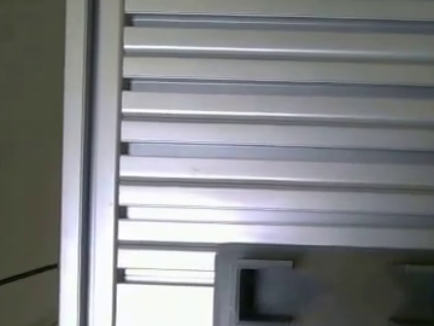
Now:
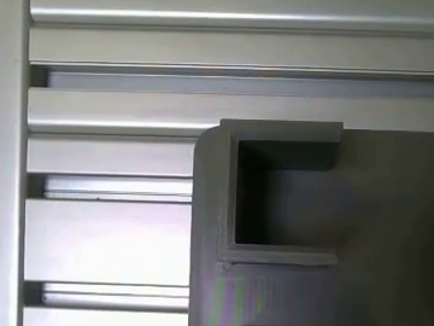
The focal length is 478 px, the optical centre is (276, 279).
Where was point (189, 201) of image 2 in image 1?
[212, 283]
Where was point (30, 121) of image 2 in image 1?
[119, 238]
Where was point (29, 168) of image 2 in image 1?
[119, 265]
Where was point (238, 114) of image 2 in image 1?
[240, 235]
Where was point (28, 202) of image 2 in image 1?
[118, 285]
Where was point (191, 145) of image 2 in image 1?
[213, 252]
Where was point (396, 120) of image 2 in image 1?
[330, 239]
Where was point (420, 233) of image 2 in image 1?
[343, 305]
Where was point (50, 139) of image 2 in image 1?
[131, 248]
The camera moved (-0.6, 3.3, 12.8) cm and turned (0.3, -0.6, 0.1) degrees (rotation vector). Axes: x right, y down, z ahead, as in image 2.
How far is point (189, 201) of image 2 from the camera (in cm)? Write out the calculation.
Same point in image 1: (212, 283)
Lens distortion: small
Corrected for the turn = (212, 283) rotated by (-0.3, 0.6, -0.1) degrees = (217, 286)
Shift in y = 286 - 201 = 85 px
Pixels from centre = 286 - 279 = 7 px
Depth = (focal length · move down - pixels from centre · move ahead) / shift = (478 · 3.3 - 7 · 12.8) / 85 = (1577.4 - 89.6) / 85 = 1487.8 / 85 = 17.5 cm
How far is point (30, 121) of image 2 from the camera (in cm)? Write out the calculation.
Same point in image 1: (119, 238)
Lens distortion: small
Corrected for the turn = (119, 238) rotated by (-0.3, 0.6, -0.1) degrees = (125, 241)
Shift in y = 241 - 121 = 120 px
Pixels from centre = 241 - 279 = -38 px
Depth = (focal length · move down - pixels from centre · move ahead) / shift = (478 · 3.3 - (-38) · 12.8) / 120 = (1577.4 - (-486.4)) / 120 = 2063.8 / 120 = 17.2 cm
